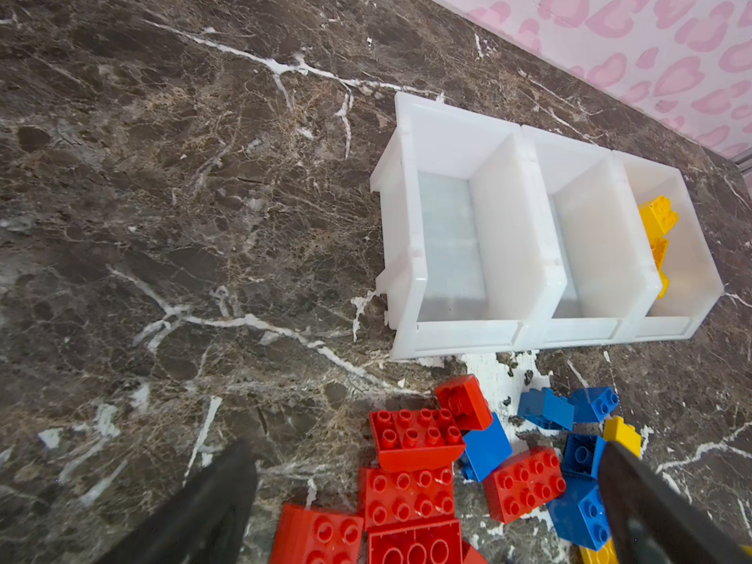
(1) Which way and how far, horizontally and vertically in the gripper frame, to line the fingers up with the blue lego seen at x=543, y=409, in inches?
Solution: Right 3.8 in, then down 5.7 in
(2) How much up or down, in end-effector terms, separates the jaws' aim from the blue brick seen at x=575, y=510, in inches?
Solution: Down 7.7 in
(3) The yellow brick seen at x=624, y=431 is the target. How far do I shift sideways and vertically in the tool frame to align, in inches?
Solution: Right 7.5 in, then down 8.0 in
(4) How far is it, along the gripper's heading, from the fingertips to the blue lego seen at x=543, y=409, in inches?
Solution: 5.6 in
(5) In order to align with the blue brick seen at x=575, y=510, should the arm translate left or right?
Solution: Right
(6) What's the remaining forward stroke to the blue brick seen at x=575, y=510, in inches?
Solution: 3.9 in
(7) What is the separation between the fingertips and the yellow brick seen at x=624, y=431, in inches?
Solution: 12.8 in
